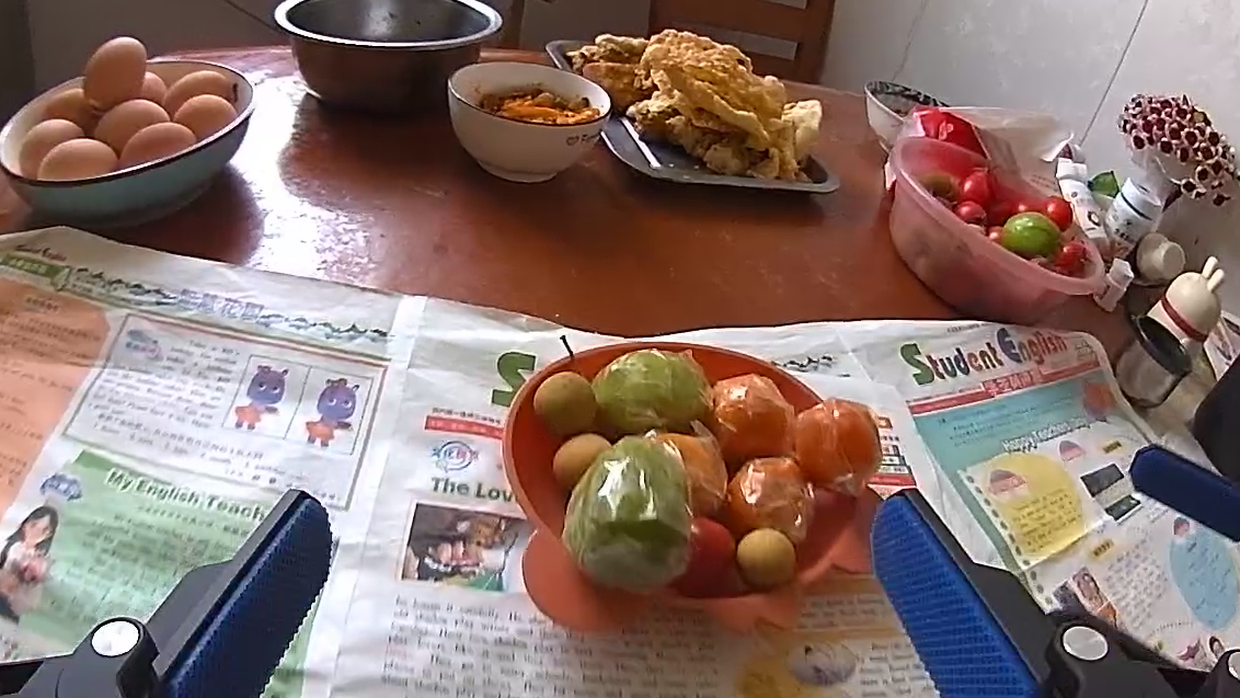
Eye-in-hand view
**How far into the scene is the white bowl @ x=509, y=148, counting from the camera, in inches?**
about 16.9 in

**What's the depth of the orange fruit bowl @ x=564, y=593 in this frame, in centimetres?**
about 21.5 cm

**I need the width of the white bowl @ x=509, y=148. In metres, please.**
about 0.102 m

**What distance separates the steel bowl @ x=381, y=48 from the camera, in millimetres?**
about 434 mm

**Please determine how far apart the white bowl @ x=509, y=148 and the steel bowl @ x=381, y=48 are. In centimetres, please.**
about 12.4 cm

